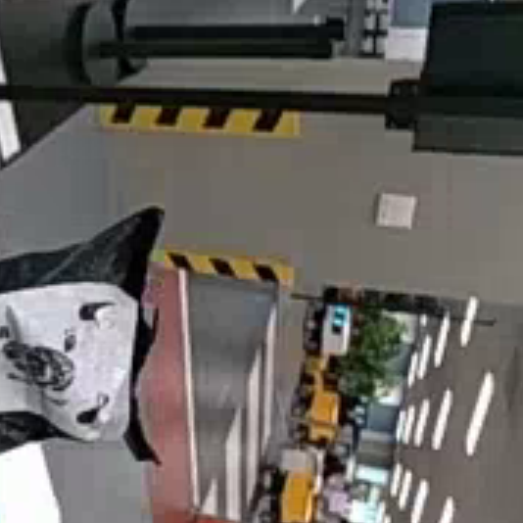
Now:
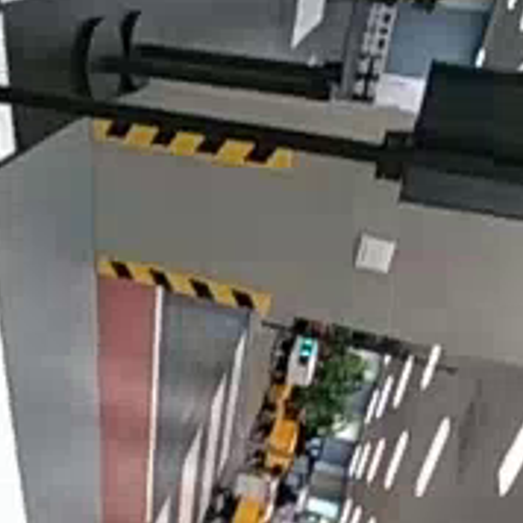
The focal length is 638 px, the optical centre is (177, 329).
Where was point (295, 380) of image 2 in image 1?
[331, 350]
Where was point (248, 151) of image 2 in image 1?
[255, 120]
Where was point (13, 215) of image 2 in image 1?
[25, 213]
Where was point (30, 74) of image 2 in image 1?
[27, 69]
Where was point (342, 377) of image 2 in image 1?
[379, 342]
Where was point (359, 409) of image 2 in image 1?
[400, 373]
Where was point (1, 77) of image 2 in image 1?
out of view
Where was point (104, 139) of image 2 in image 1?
[109, 125]
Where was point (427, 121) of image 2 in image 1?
[433, 66]
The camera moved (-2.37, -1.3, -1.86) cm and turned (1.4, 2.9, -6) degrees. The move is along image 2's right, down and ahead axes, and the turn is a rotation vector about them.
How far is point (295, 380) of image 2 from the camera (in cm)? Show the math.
In image 1: (331, 350)
Lens distortion: small
With the camera's turn undone = (331, 350) rotated by (-1.4, -2.9, 6) degrees = (294, 379)
Parallax in x = 294 − 295 = -1 px, too small to triangulate
Depth by eye ≈ 879.8 cm
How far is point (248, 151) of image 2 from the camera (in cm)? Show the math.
In image 1: (255, 120)
Lens distortion: small
With the camera's turn undone = (255, 120) rotated by (-1.4, -2.9, 6) degrees = (242, 146)
Parallax in x = 242 − 248 = -6 px, too small to triangulate
Depth by eye ≈ 237.3 cm
